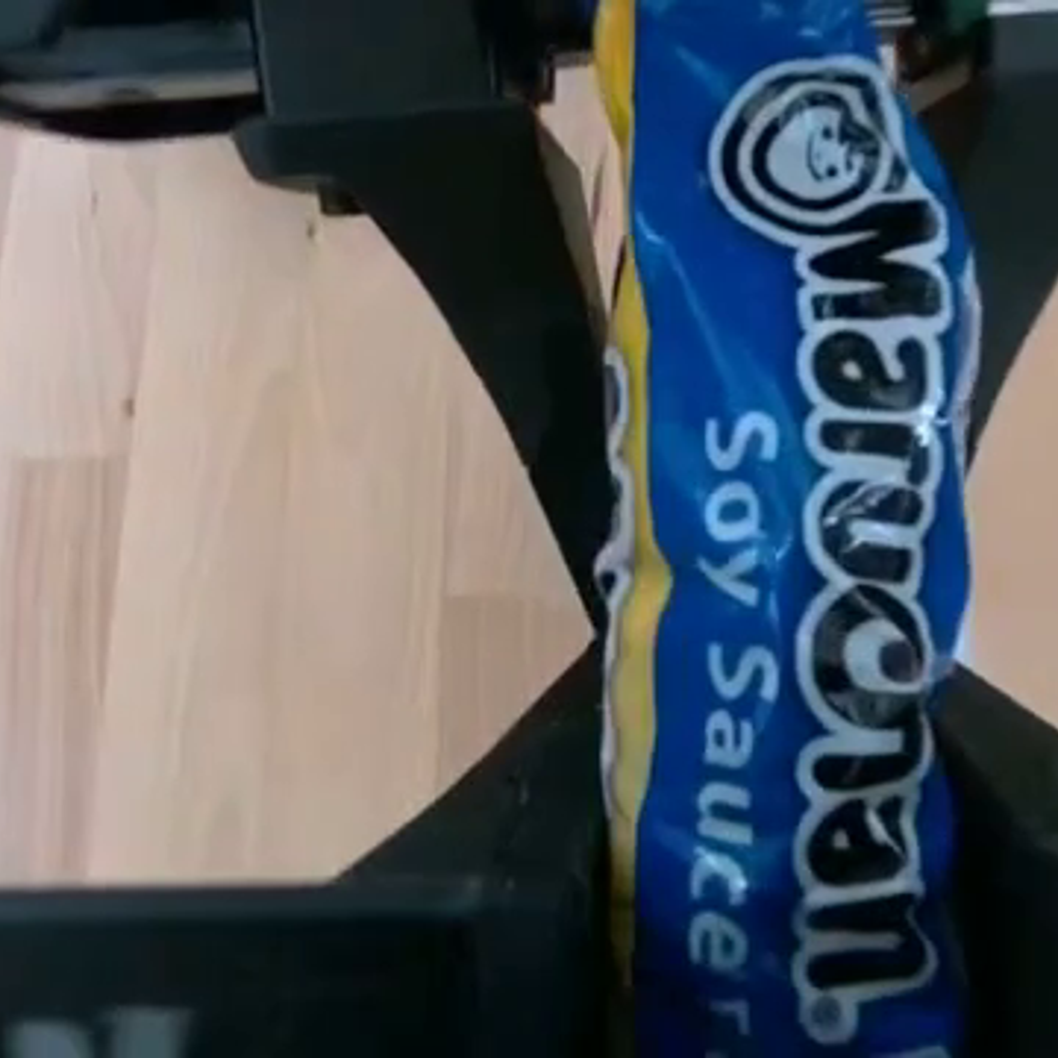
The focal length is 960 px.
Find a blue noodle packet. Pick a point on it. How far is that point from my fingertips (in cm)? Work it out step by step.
Where the fingertips would meet: pixel (728, 693), depth: about 10.9 cm
Blue noodle packet: pixel (783, 568), depth: about 6.7 cm
Forward = object depth - fingertip depth = 6.7 - 10.9 = -4.2 cm
Right of the fingertips: about 0.0 cm
Down from the fingertips: about -1.6 cm
Straight-line distance = sqrt(forward^2 + right^2 + down^2) = sqrt((-4.2)^2 + 0.0^2 + (-1.6)^2) = 4.5 cm
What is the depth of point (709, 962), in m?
0.066
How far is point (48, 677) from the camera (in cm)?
25.5
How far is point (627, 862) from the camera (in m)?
0.068
